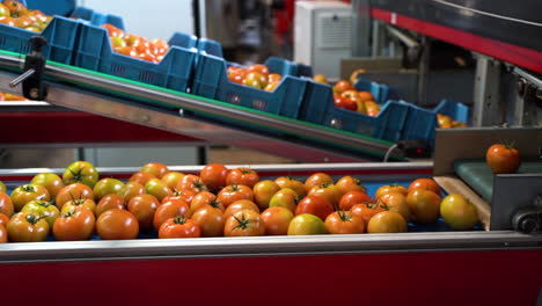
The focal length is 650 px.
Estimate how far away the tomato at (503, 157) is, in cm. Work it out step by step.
Endpoints: (485, 158), (520, 158)
Physical size ~ 13.7 cm
Size in pixels = 520 - 485 = 35 px
Depth = focal length * physical size / size in pixels = 650 * 13.7 / 35 = 254.4 cm
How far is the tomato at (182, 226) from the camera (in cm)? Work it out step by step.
Endpoints: (157, 230), (200, 229)
Physical size ~ 14.8 cm
Size in pixels = sqrt((200 - 157)**2 + (230 - 229)**2) = 43 px
Depth = focal length * physical size / size in pixels = 650 * 14.8 / 43 = 223.7 cm
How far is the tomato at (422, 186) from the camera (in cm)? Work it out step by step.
Endpoints: (408, 186), (440, 189)
Physical size ~ 13.1 cm
Size in pixels = sqrt((440 - 408)**2 + (189 - 186)**2) = 32 px
Depth = focal length * physical size / size in pixels = 650 * 13.1 / 32 = 266.1 cm
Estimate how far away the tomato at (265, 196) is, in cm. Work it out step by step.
Endpoints: (275, 182), (259, 207)
Physical size ~ 11.9 cm
Size in pixels = sqrt((275 - 259)**2 + (207 - 182)**2) = 30 px
Depth = focal length * physical size / size in pixels = 650 * 11.9 / 30 = 257.8 cm
